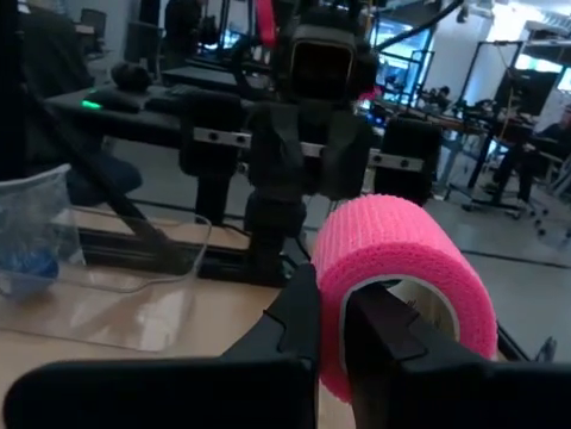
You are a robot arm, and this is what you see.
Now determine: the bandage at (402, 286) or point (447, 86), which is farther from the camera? point (447, 86)
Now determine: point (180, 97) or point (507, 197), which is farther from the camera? point (507, 197)
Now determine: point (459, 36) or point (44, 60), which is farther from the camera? point (459, 36)
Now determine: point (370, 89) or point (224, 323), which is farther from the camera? point (224, 323)
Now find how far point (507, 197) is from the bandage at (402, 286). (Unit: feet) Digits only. 16.2
